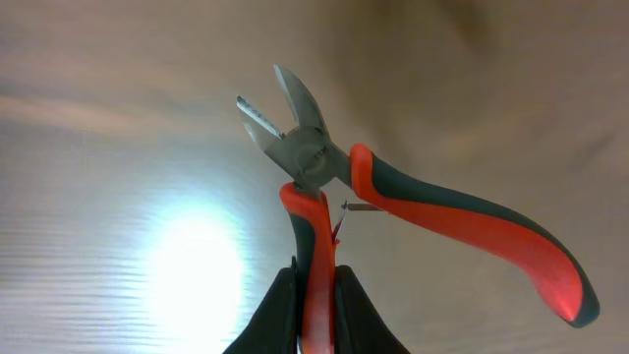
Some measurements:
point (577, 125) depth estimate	20.4 cm
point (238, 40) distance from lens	18.6 cm
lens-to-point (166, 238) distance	20.7 cm
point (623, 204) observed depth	21.6 cm
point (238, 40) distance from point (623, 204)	27.6 cm
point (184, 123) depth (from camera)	19.4 cm
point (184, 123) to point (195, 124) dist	0.7 cm
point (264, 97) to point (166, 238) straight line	11.1 cm
